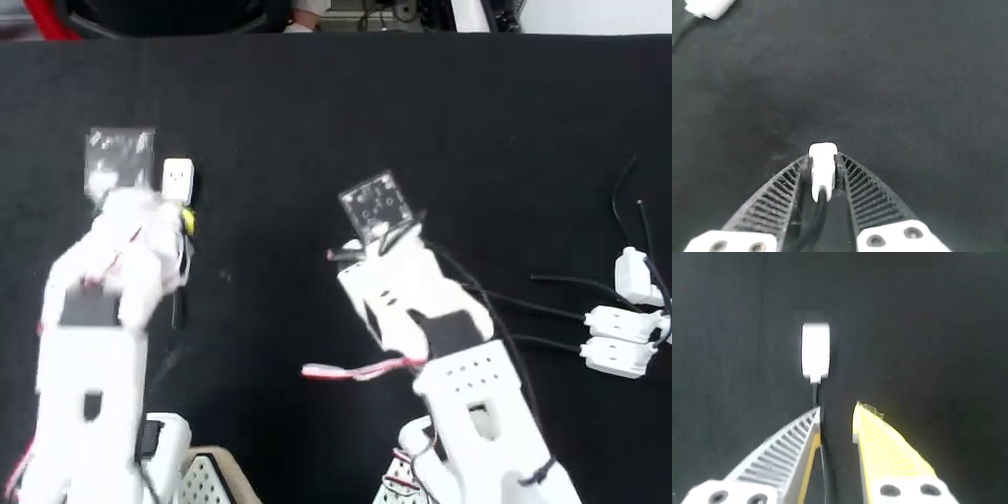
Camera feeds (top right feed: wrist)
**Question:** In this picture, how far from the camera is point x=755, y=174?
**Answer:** 19.6 cm.

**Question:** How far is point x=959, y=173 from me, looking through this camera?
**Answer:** 21.7 cm.

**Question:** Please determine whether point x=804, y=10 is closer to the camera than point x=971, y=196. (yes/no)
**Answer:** No.

